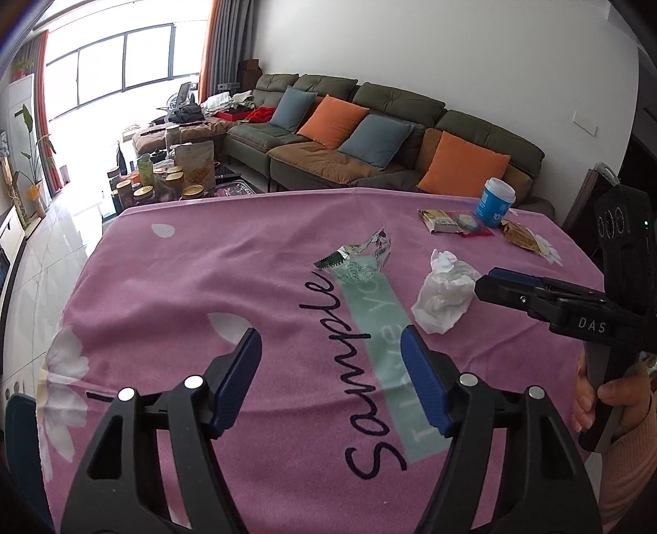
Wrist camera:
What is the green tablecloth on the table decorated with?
The tablecloth is pink rather than green, and it is decorated with pale flowers and lettering.
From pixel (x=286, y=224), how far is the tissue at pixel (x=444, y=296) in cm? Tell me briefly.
17.2 centimeters
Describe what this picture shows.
A black gripper reaches over a table with a pink cloth holding a crumpled tissue and some wrappers, while a hand holds another black device at the right and a sofa with cushions stands behind.
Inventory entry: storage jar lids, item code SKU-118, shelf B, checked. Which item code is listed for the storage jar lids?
The item code listed is SKU-118.
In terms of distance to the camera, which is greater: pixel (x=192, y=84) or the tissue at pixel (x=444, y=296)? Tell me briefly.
Pixel (x=192, y=84), I'd say.
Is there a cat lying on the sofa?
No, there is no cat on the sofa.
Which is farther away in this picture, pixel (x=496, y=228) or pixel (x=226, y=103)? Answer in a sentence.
It's pixel (x=226, y=103).
